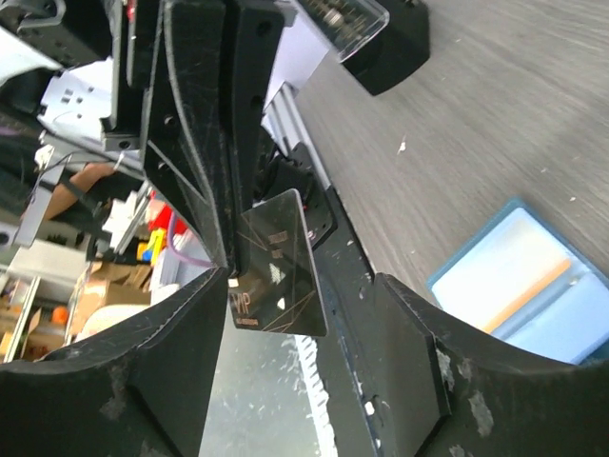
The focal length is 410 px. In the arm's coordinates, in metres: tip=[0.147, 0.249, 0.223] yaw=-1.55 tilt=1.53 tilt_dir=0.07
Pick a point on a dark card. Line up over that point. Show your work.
Dark card: pixel (279, 262)
Going straight down, the gripper lands at: (556, 381)
Offset right in the picture ~ -0.024 m
Offset up in the picture ~ 0.020 m
Picture right, in the arm's axes = (cos(yaw), sin(yaw)) = (cos(-1.55), sin(-1.55)) = (0.021, -1.000)
Picture up, in the arm's axes = (-sin(yaw), cos(yaw)) = (1.000, 0.021)
Move = offset right * picture right + offset up * picture up = -0.024 * (0.021, -1.000) + 0.020 * (1.000, 0.021) = (0.019, 0.024) m
New position = tip + move = (0.147, 0.249) + (0.019, 0.024) = (0.166, 0.273) m
Length of the move = sqrt(0.019**2 + 0.024**2) = 0.031 m
Already lined up (within 0.02 m)? 0.031 >= 0.02, so no
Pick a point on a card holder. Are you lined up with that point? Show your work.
Card holder: pixel (556, 286)
Going straight down, the gripper lands at: (556, 381)
Offset right in the picture ~ 0.025 m
Offset up in the picture ~ 0.052 m
Picture right, in the arm's axes = (cos(yaw), sin(yaw)) = (cos(-1.55), sin(-1.55)) = (0.021, -1.000)
Picture up, in the arm's axes = (-sin(yaw), cos(yaw)) = (1.000, 0.021)
Move = offset right * picture right + offset up * picture up = 0.025 * (0.021, -1.000) + 0.052 * (1.000, 0.021) = (0.053, -0.024) m
New position = tip + move = (0.147, 0.249) + (0.053, -0.024) = (0.200, 0.225) m
Length of the move = sqrt(0.053**2 + (-0.024)**2) = 0.058 m
Lined up (within 0.02 m)? 0.058 >= 0.02, so no
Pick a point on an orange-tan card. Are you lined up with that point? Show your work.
Orange-tan card: pixel (522, 291)
Going straight down, the gripper lands at: (556, 381)
Offset right in the picture ~ 0.003 m
Offset up in the picture ~ 0.058 m
Picture right, in the arm's axes = (cos(yaw), sin(yaw)) = (cos(-1.55), sin(-1.55)) = (0.021, -1.000)
Picture up, in the arm's axes = (-sin(yaw), cos(yaw)) = (1.000, 0.021)
Move = offset right * picture right + offset up * picture up = 0.003 * (0.021, -1.000) + 0.058 * (1.000, 0.021) = (0.058, -0.002) m
New position = tip + move = (0.147, 0.249) + (0.058, -0.002) = (0.205, 0.247) m
Length of the move = sqrt(0.058**2 + (-0.002)**2) = 0.058 m
Lined up (within 0.02 m)? 0.058 >= 0.02, so no
